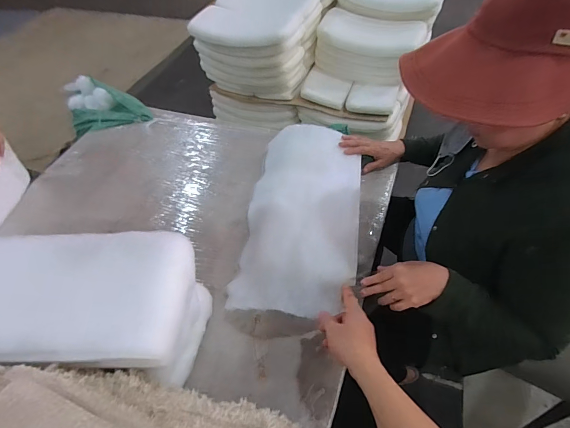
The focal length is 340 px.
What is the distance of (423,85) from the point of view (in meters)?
0.52

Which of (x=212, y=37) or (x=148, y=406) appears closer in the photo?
(x=148, y=406)

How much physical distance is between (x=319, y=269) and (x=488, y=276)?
0.31 m

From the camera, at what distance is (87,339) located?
0.52m

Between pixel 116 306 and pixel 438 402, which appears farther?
pixel 438 402

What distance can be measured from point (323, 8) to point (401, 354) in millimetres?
1505

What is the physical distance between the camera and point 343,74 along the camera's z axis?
1598 millimetres

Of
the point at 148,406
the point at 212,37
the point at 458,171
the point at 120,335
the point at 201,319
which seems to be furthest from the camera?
the point at 212,37

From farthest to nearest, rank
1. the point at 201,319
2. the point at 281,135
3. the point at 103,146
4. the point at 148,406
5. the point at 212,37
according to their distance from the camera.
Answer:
the point at 212,37 > the point at 103,146 > the point at 281,135 > the point at 201,319 > the point at 148,406

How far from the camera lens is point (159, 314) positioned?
52.0 cm

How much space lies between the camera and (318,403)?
57.9cm

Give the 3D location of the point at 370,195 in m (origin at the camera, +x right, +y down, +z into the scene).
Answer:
(0.228, -0.048, 0.895)

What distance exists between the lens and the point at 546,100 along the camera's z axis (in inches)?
17.26

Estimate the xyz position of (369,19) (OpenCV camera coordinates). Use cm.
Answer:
(38.8, -88.2, 156.2)

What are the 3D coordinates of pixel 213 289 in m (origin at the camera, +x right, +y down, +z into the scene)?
(-0.155, 0.168, 0.746)

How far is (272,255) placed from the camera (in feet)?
2.21

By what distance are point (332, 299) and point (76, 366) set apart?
42.1 centimetres

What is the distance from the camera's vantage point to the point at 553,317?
1.763ft

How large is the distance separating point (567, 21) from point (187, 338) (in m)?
0.72

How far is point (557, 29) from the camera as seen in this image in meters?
0.41

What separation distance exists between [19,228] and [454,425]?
1505 millimetres

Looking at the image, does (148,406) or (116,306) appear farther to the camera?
(116,306)

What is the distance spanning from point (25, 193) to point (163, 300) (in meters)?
0.76
